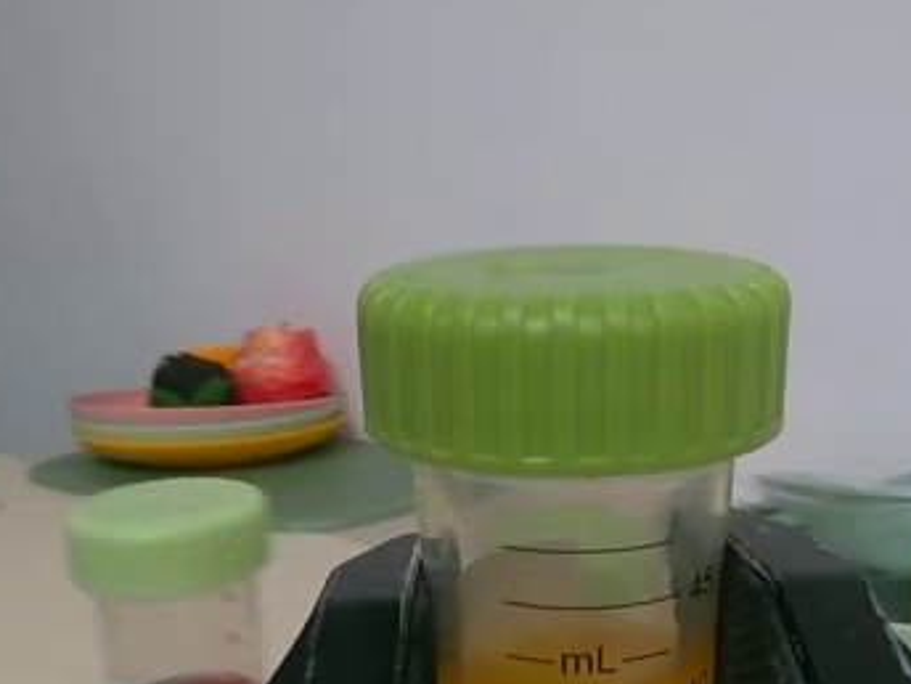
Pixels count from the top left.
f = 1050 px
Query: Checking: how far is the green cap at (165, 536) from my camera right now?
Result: 17.1 cm
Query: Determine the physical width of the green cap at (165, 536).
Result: 3.3 cm
